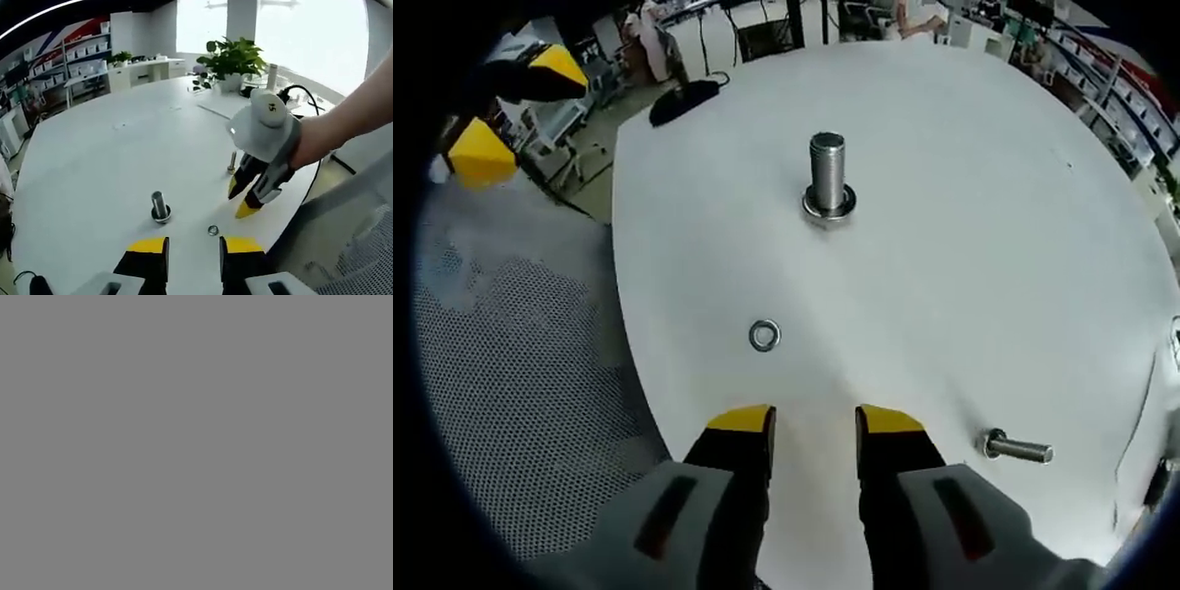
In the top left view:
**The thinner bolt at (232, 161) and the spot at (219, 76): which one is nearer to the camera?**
the thinner bolt at (232, 161)

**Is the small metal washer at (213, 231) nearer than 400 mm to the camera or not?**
yes

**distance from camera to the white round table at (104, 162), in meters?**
0.401 m

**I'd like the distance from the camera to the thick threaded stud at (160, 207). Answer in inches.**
9.7 in

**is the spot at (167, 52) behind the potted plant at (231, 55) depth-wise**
yes

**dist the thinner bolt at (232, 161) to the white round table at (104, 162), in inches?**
13.3 in

